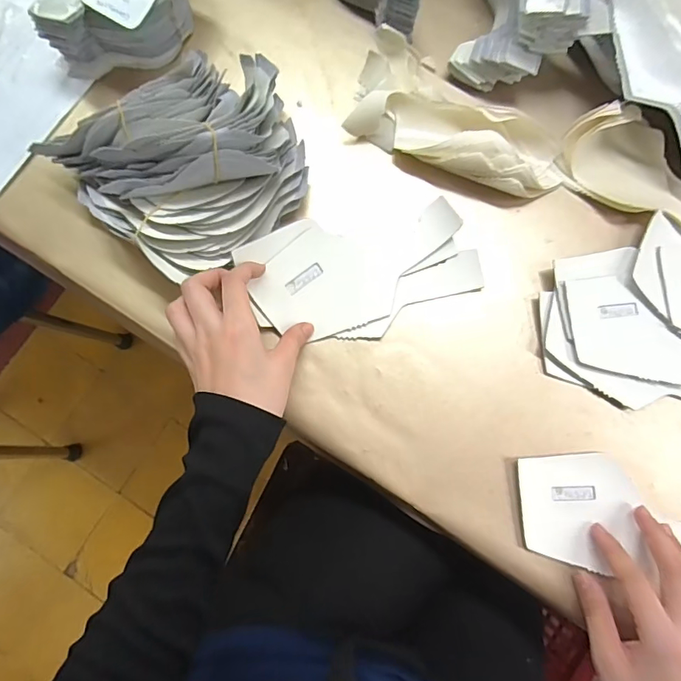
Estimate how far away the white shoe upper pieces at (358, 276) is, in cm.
39.5
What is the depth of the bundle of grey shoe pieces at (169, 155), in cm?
38.0
